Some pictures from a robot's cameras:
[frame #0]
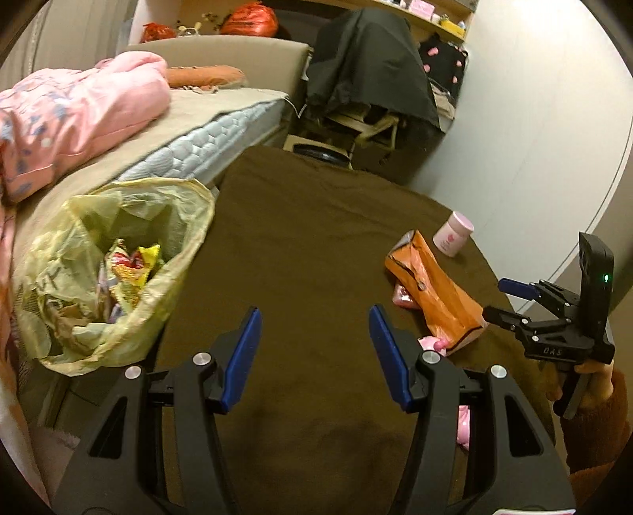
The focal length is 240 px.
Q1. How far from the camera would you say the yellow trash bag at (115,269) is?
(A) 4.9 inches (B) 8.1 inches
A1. B

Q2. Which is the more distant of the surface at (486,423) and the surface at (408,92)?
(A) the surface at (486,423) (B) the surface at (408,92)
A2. B

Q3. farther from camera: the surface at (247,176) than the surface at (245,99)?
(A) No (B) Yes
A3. A

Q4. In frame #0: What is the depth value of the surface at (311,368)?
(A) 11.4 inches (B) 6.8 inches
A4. B

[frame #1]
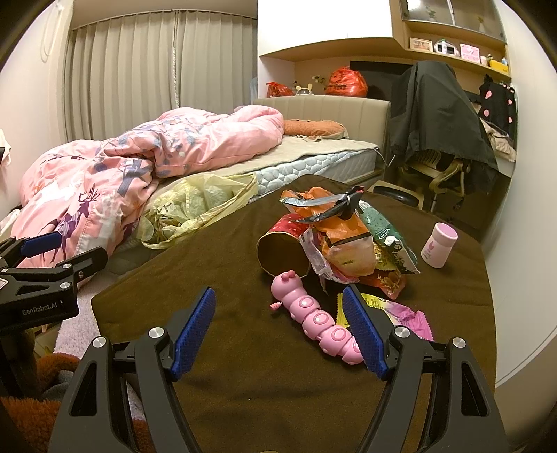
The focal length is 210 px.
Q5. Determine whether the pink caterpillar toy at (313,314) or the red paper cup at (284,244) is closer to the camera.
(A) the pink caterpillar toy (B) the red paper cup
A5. A

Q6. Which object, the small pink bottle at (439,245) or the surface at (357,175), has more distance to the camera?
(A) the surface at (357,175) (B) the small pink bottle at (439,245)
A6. A

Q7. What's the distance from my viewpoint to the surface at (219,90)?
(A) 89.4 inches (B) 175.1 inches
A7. A

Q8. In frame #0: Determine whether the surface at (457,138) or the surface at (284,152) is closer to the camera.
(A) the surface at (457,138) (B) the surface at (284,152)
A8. B

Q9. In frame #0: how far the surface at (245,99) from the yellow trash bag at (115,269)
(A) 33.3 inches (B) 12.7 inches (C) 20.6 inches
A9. A

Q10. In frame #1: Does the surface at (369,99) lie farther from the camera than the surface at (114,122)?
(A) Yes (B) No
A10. B

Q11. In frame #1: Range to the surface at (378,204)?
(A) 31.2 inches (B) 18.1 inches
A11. B

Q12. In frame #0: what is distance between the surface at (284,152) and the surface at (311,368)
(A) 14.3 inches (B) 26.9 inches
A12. A

